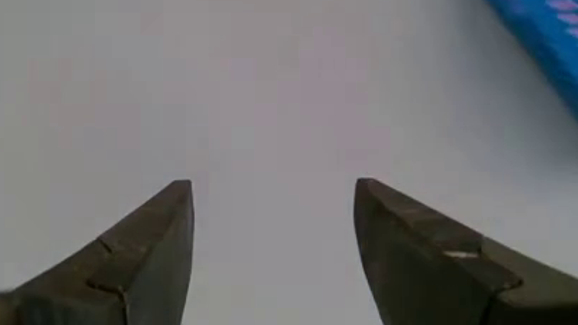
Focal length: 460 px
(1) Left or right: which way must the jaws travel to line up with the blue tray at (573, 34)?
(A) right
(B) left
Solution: (A) right
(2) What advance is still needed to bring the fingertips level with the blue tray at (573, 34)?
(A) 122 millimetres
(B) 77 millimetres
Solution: (B) 77 millimetres
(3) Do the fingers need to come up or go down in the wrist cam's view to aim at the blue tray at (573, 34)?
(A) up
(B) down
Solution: (A) up
